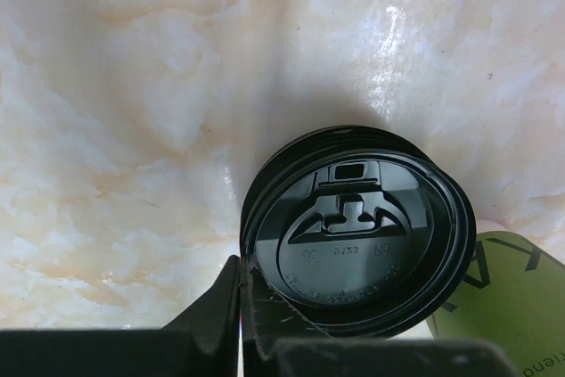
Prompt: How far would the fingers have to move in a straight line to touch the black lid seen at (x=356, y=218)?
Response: 0.053 meters.

